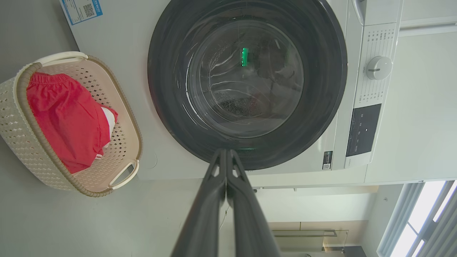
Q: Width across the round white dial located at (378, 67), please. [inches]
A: 2.0 in.
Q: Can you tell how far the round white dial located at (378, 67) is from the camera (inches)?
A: 14.2 in.
